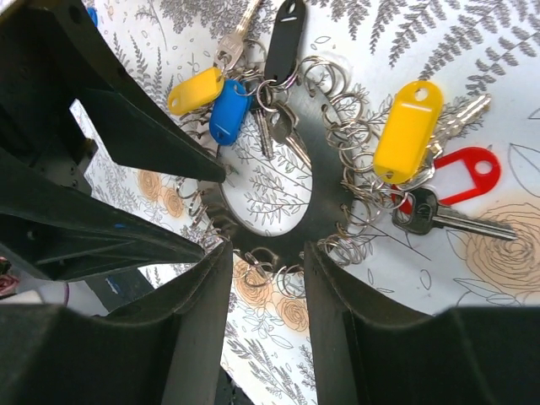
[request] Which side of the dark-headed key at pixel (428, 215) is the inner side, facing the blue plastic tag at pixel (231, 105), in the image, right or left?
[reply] Left
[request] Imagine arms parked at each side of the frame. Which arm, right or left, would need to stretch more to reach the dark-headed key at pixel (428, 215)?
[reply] Left
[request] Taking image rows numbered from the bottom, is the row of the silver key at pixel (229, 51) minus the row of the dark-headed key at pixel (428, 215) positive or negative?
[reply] Positive
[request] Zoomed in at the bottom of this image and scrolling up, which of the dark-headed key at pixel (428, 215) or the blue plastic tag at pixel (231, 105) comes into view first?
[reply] The dark-headed key
